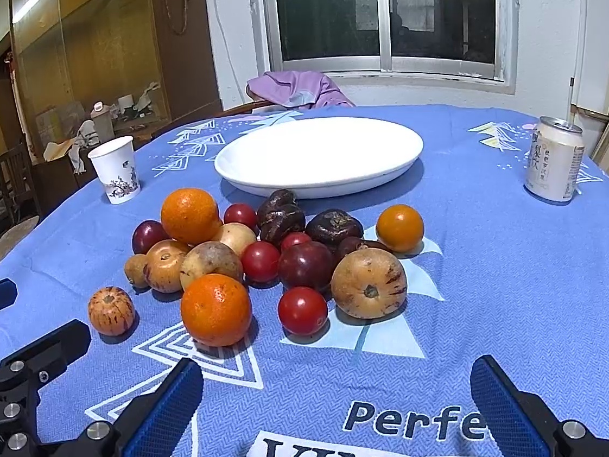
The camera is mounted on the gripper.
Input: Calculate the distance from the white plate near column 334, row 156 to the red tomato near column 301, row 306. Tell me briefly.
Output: Just about 29.4 cm.
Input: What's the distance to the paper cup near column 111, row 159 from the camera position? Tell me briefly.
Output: 36.4 cm or so.
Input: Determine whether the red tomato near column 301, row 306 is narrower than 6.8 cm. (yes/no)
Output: Yes
